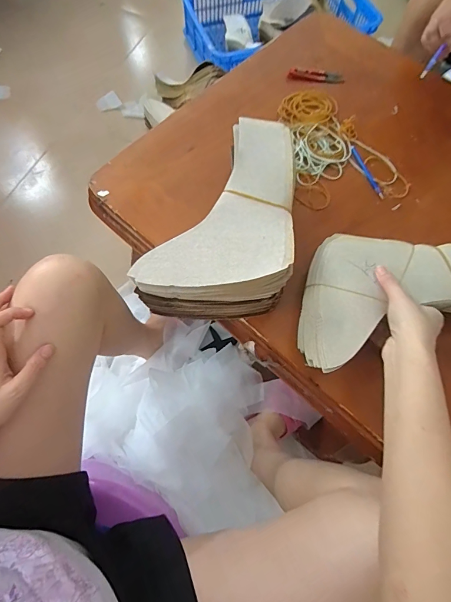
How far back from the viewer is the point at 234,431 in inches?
24.74

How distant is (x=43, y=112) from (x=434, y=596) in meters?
1.42

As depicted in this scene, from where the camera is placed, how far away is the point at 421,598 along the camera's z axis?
24.8 centimetres

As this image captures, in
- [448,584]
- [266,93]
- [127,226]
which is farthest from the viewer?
[266,93]

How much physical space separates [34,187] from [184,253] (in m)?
0.90

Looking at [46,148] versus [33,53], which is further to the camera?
[33,53]

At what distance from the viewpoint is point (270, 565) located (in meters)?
0.38

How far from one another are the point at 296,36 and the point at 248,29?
2.261 feet

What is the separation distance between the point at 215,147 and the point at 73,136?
78.8 centimetres

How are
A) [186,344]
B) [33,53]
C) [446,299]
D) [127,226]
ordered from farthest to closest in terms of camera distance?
[33,53] → [186,344] → [127,226] → [446,299]

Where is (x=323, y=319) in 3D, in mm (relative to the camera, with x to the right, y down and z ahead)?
(110, 21, 413)

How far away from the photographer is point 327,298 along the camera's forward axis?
1.390 ft

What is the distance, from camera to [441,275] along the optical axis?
0.44 m

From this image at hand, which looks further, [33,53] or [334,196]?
[33,53]

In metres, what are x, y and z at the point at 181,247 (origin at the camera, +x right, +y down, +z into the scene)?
(-0.050, -0.061, 0.408)

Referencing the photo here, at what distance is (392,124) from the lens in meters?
0.62

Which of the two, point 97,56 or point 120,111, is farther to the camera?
point 97,56

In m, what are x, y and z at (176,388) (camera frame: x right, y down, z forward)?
(-0.092, 0.161, 0.674)

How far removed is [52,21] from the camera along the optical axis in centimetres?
135.3

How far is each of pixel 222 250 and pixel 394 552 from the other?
0.30 metres

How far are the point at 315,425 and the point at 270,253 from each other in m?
0.47

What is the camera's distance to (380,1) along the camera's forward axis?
4.894 feet

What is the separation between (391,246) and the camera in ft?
1.49
